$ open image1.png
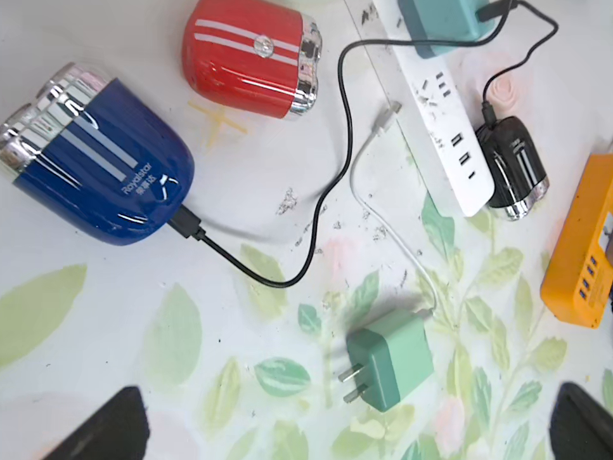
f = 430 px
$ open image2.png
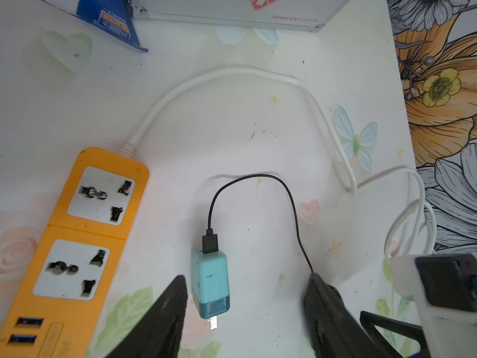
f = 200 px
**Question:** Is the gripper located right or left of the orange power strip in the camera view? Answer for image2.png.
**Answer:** Right.

